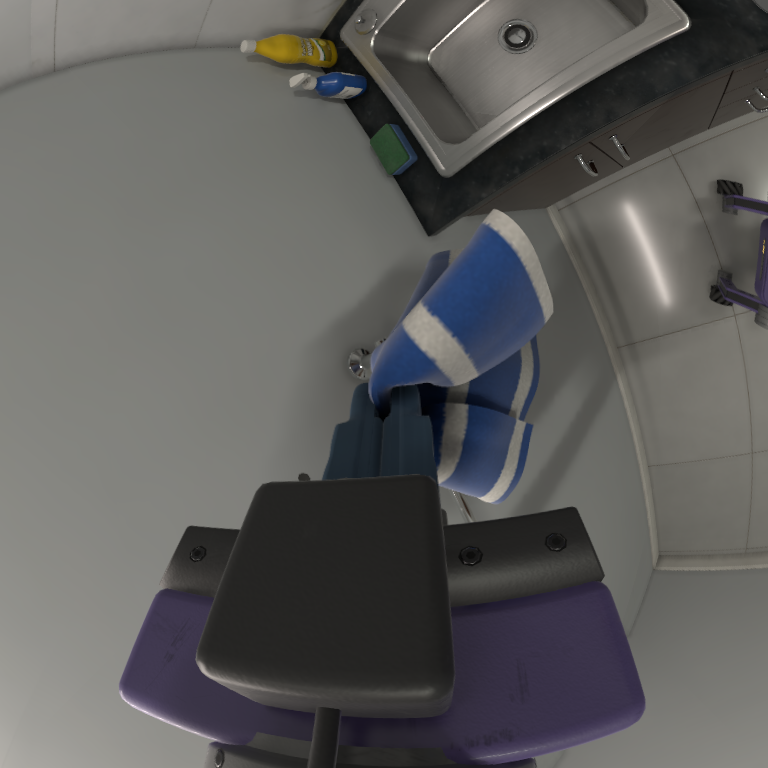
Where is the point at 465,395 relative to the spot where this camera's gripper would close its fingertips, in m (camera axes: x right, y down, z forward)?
(0.044, -0.004, 0.039)

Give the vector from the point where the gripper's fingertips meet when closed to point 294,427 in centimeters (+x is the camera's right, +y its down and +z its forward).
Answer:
(-11.8, 4.6, 28.5)

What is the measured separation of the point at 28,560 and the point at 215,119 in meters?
0.699

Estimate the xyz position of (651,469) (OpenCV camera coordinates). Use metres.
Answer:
(1.249, 0.399, 1.281)

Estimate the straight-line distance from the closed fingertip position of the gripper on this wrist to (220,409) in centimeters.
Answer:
30.7

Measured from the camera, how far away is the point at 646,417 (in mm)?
1227

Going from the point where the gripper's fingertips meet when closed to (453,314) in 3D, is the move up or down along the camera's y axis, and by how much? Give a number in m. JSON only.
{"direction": "up", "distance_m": 0.035}

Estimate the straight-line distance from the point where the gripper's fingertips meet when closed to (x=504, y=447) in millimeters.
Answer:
73

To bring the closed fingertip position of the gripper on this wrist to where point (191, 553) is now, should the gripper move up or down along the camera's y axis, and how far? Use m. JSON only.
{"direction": "down", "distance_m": 0.029}

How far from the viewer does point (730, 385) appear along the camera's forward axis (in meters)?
0.888

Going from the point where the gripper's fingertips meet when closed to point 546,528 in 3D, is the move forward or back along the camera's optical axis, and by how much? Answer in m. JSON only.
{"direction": "back", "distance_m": 0.094}

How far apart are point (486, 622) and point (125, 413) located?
41.5cm

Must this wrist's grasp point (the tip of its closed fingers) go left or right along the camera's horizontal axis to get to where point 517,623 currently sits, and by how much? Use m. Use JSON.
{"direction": "right", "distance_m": 0.020}

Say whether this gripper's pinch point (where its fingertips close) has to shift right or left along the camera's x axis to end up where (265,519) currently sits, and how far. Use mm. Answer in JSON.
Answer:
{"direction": "left", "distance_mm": 21}

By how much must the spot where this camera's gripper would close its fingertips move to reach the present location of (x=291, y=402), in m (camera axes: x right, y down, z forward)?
(-0.122, 0.014, 0.289)

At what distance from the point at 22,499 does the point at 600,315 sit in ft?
5.235

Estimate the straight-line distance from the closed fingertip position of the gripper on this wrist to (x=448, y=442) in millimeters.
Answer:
34

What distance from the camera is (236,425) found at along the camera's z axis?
400 millimetres

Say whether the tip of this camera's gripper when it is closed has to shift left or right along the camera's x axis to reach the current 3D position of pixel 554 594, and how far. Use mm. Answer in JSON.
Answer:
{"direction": "right", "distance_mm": 28}

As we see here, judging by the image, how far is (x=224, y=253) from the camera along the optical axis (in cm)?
42.4
